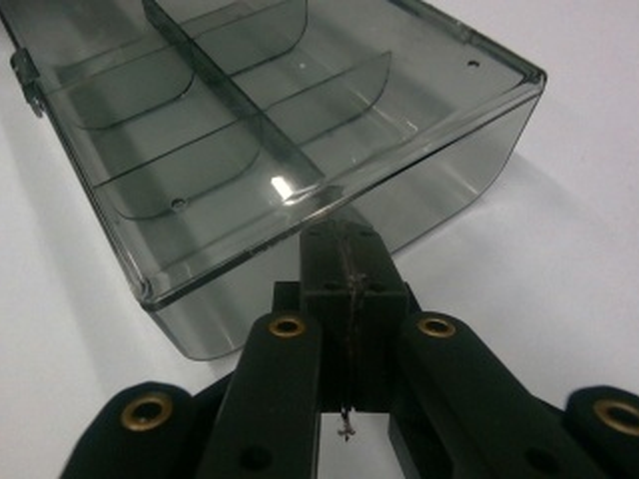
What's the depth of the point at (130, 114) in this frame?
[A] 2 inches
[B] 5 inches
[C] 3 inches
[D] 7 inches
[D] 7 inches
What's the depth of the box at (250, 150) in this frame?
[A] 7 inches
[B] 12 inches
[A] 7 inches
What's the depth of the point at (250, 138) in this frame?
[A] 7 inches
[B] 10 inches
[A] 7 inches
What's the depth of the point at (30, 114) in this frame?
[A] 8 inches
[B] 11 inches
[A] 8 inches
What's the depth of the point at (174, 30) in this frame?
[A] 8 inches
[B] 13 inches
[A] 8 inches
